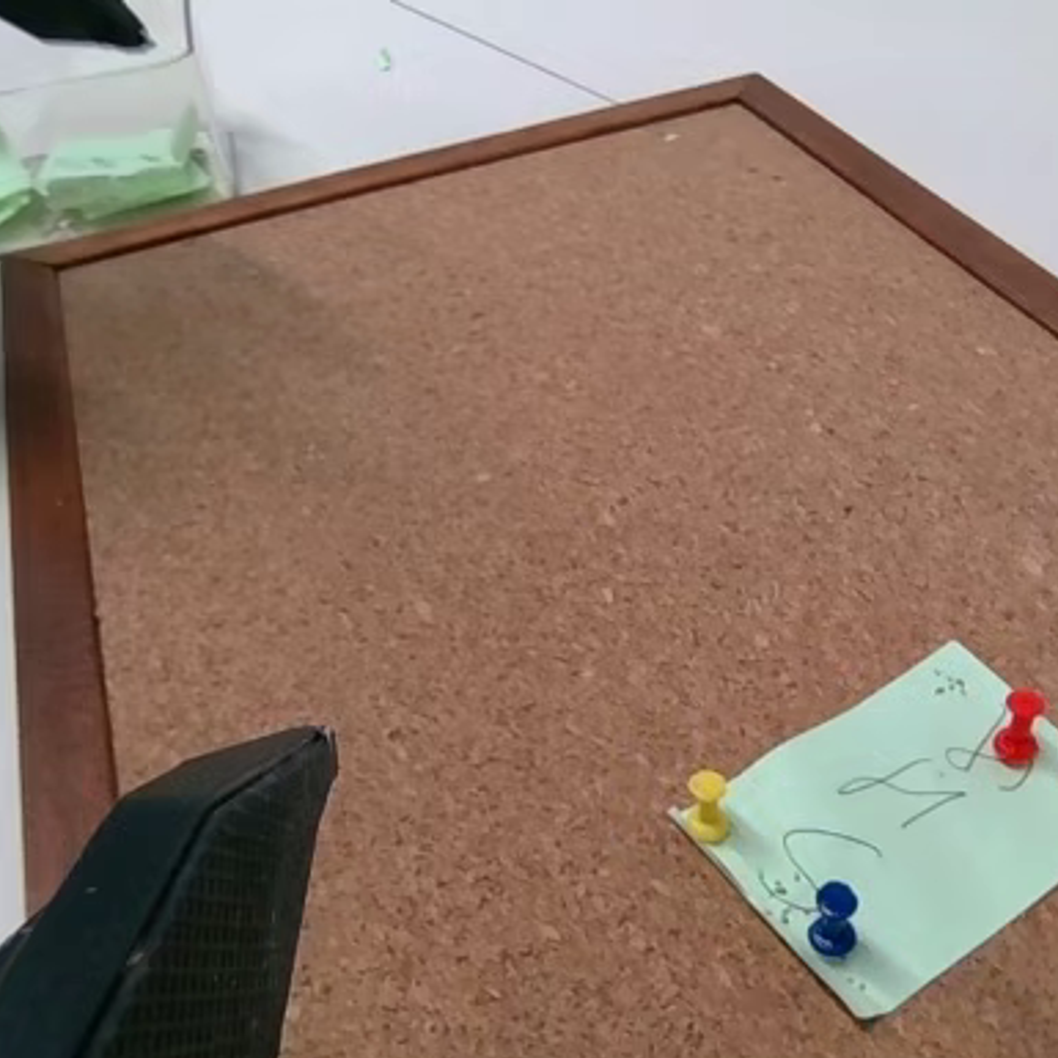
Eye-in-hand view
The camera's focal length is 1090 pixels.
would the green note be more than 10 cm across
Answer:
no
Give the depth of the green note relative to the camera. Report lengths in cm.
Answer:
19.4 cm
